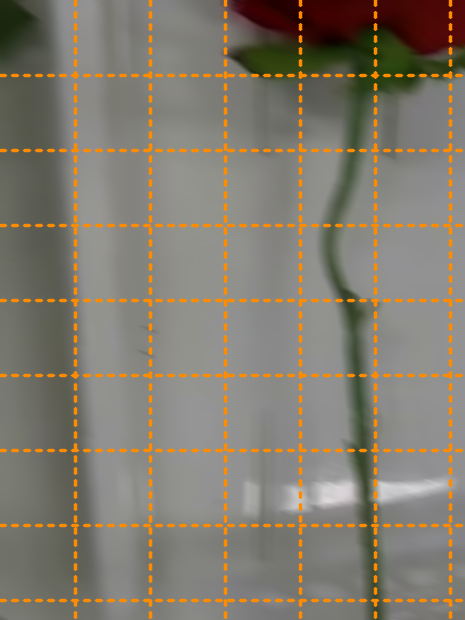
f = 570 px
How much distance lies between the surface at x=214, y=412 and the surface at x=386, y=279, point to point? 0.09 m
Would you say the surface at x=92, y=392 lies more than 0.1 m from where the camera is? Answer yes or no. yes
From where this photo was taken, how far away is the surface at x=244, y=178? 0.22 m
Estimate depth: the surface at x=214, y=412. 0.23 m
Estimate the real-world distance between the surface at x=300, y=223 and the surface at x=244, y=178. 0.03 m
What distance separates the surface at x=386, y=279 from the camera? 0.24 m
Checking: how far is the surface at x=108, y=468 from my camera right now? 0.23 m
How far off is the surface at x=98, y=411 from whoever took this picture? 0.23 m
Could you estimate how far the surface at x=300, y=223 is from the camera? 0.22 m
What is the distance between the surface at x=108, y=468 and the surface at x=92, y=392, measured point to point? 0.03 m
